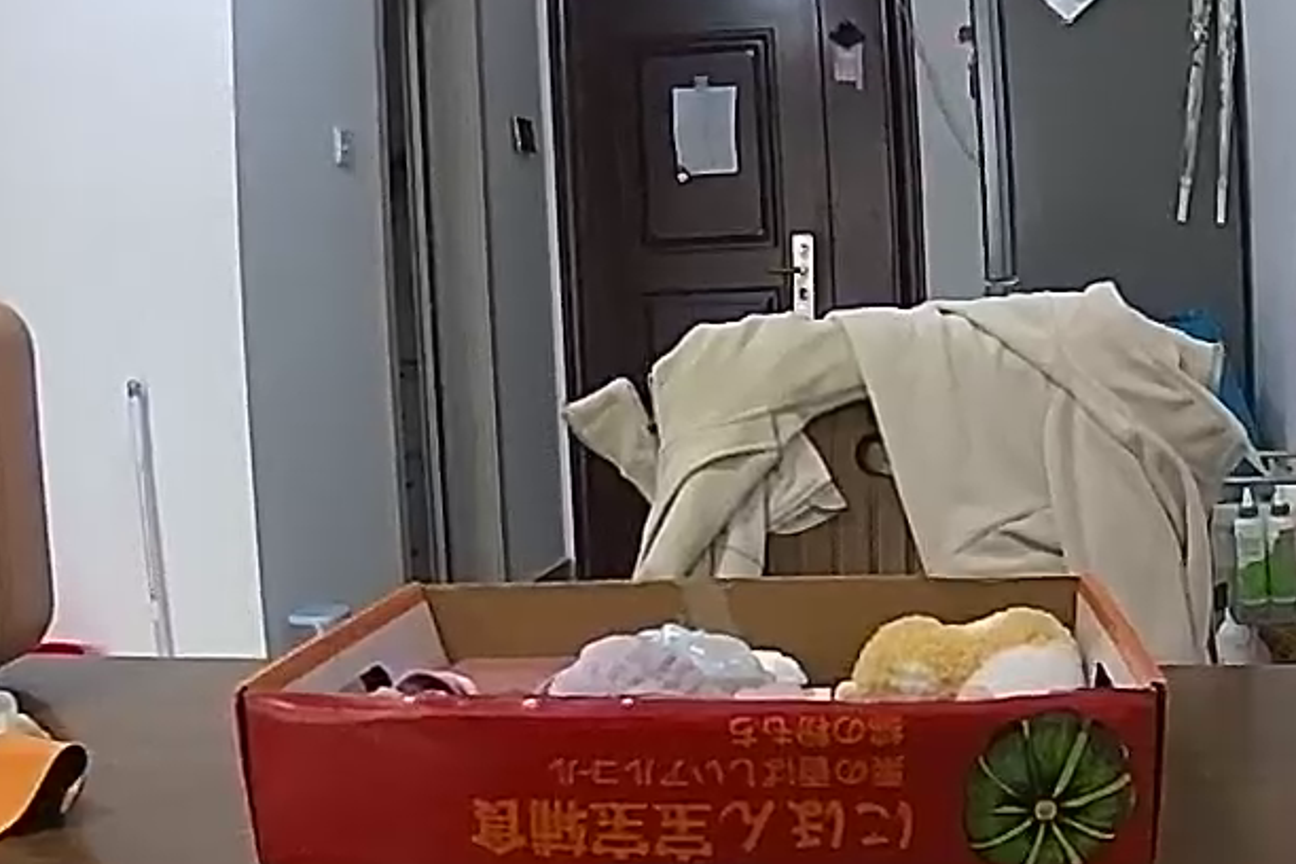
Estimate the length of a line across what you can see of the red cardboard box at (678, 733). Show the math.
Actual size ~ 32.6 cm
Edges: (240, 733), (1161, 733)
Apparent size = 1161 - 240 = 921 px
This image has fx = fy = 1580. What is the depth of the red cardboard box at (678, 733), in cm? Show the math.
Distance = focal length * actual size / apparent size = 1580 * 32.6 / 921 = 55.9 cm
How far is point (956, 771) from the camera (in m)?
0.520
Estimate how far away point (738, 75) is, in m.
4.874
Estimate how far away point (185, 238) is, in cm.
304.5
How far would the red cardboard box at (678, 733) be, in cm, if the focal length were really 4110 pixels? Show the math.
Distance = focal length * actual size / apparent size = 4110 * 32.6 / 921 = 145.5 cm
